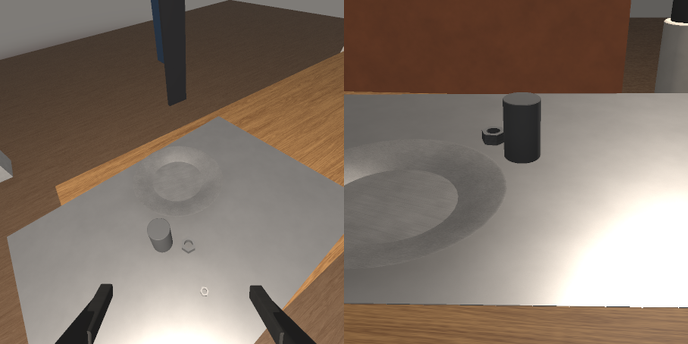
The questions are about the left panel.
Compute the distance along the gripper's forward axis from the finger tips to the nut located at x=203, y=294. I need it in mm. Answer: 166 millimeters
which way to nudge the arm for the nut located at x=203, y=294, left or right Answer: Right
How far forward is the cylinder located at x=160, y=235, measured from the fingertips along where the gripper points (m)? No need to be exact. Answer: 0.18 meters
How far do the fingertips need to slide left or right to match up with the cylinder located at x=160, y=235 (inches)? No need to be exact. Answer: 1 inch left
